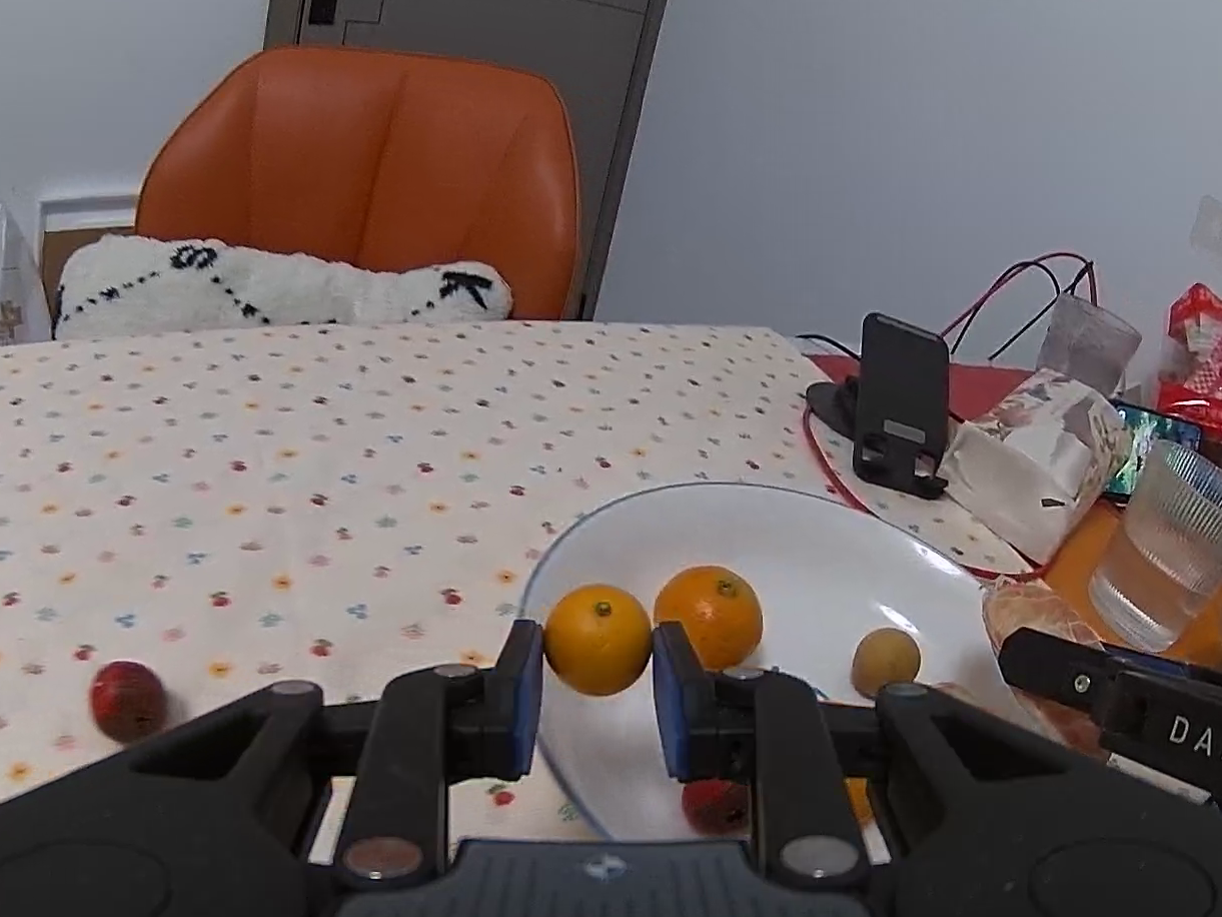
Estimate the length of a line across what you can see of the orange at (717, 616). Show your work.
Physical span ≈ 3.8 cm
Endpoints: (674, 576), (753, 650)
Apparent span = sqrt((753 - 674)^2 + (650 - 576)^2) = 108 px
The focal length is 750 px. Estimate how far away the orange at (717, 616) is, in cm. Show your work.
Depth = focal length * physical span / apparent span = 750 * 3.8 / 108 = 26.4 cm
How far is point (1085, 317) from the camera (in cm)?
46.9
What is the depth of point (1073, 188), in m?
0.780
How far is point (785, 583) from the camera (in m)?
0.304
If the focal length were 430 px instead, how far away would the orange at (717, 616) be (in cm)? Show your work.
Depth = focal length * physical span / apparent span = 430 * 3.8 / 108 = 15.1 cm
